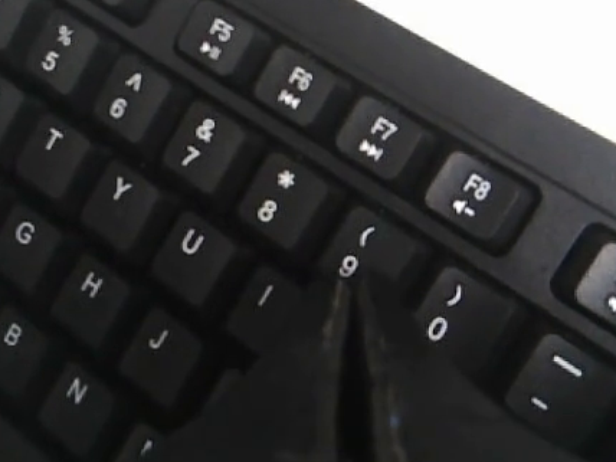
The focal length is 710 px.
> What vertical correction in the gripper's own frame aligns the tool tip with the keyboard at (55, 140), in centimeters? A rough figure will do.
3 cm up
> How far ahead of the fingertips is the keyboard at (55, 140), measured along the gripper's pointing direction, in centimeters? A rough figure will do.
about 4 cm
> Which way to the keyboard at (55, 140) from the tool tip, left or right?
left
